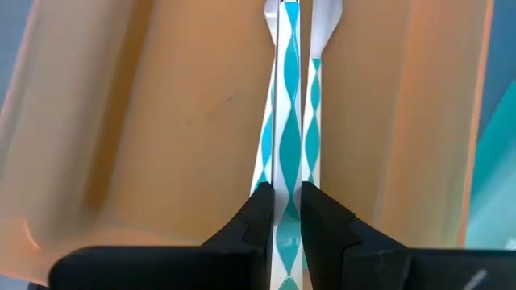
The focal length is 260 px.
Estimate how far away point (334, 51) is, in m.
0.156
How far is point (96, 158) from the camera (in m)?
0.162
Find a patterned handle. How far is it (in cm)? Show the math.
Pixel: (287, 245)
Edge pixels: (273, 144), (301, 144)
Apparent span = 301 - 273 = 28 px
Actual span ≈ 1.1 cm
Depth = focal length × actual span / apparent span = 260 × 1.1 / 28 = 10.2 cm
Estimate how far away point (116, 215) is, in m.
0.165
